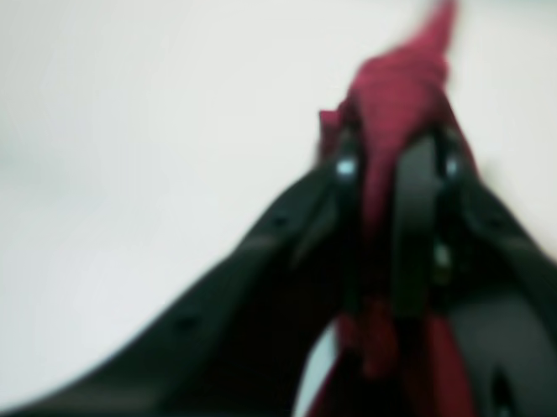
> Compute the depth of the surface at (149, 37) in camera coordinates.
approx. 31.3 cm
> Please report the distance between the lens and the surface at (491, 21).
approx. 36.0 cm
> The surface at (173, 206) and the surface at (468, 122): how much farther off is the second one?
approx. 4.8 cm
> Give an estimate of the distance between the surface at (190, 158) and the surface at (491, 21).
approx. 28.2 cm
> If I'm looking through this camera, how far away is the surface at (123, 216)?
approx. 24.8 cm
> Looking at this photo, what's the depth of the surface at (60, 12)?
approx. 31.7 cm
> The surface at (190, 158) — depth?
approx. 26.7 cm
